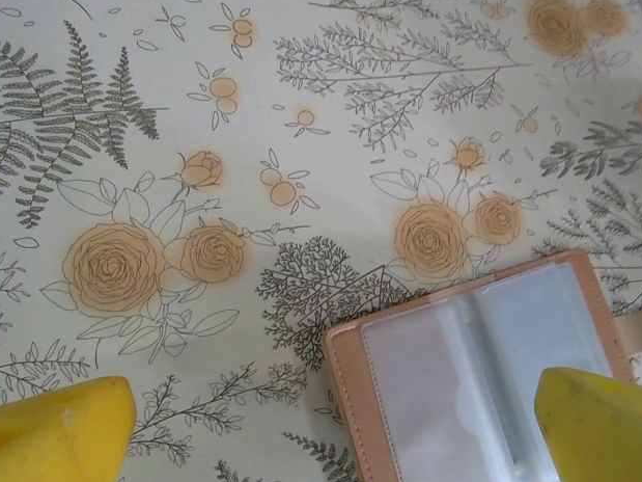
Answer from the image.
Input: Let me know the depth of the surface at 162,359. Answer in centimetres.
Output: Approximately 16.8 cm
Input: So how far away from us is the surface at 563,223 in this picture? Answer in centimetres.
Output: Approximately 22.2 cm
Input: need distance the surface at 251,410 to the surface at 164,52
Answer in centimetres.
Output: Approximately 17.3 cm
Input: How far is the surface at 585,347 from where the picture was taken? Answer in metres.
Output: Approximately 0.203 m
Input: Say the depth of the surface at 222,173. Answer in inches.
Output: Approximately 7.5 in
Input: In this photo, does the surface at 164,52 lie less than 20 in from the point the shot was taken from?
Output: Yes
